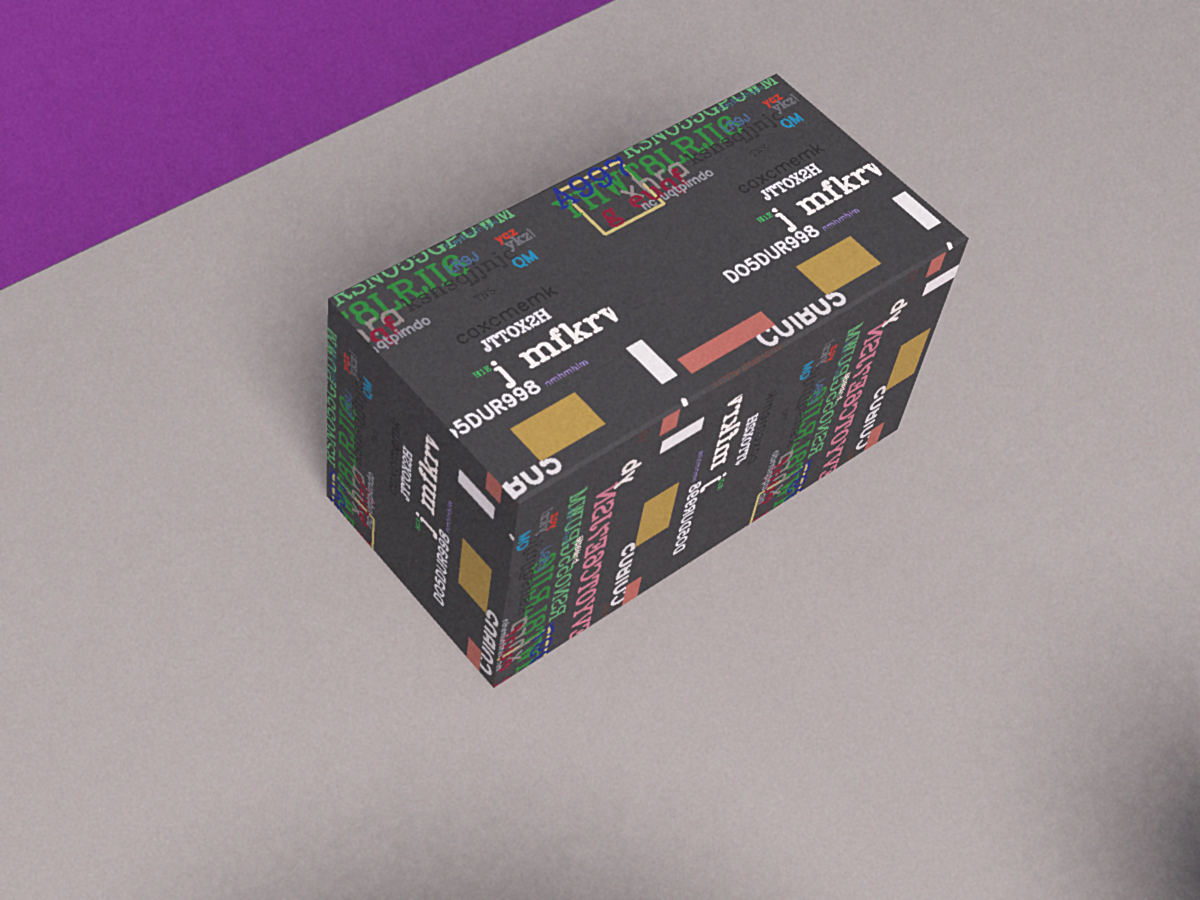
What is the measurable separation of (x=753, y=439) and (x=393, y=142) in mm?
158

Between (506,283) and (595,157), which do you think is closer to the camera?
(506,283)

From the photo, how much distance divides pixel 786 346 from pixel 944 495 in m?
0.090

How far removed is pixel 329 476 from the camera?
1.502 ft

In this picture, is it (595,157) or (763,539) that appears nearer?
(763,539)

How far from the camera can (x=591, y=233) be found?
0.430 m

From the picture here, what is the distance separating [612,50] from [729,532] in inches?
6.82

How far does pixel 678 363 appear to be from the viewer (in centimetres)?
41.0

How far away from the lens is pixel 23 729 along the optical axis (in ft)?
1.379

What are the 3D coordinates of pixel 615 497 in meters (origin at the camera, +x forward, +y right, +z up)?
(0.412, 0.003, -0.010)

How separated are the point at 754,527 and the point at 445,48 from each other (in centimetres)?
116.0

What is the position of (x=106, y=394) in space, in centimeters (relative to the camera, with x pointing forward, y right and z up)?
(47.7, -11.9, 1.3)

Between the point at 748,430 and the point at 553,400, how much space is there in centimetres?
5.5

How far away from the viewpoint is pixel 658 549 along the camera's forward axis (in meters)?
0.447

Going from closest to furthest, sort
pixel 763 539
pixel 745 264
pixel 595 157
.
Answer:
1. pixel 745 264
2. pixel 763 539
3. pixel 595 157

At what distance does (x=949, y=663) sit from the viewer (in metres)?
0.457

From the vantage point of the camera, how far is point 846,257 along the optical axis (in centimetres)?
43.4

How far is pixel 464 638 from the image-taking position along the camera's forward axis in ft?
1.439

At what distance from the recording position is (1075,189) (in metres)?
0.560

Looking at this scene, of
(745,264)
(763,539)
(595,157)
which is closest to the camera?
(745,264)

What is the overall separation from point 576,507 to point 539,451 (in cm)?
1.7

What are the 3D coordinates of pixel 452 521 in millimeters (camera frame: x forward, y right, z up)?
(413, -31, -15)

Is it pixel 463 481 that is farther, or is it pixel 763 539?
pixel 763 539
